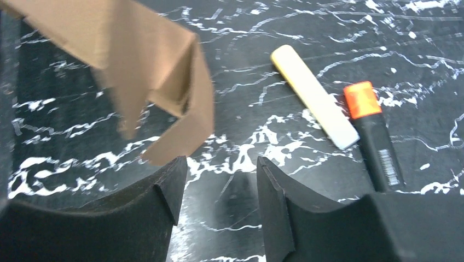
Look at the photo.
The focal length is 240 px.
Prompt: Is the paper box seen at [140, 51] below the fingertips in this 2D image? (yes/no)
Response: No.

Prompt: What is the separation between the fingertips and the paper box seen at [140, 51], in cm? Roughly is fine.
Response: 9 centimeters.

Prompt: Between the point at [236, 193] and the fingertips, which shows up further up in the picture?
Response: The fingertips.

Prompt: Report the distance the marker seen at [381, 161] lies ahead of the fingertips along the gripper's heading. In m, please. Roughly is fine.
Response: 0.04 meters.

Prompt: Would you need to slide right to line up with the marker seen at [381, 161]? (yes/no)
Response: Yes.

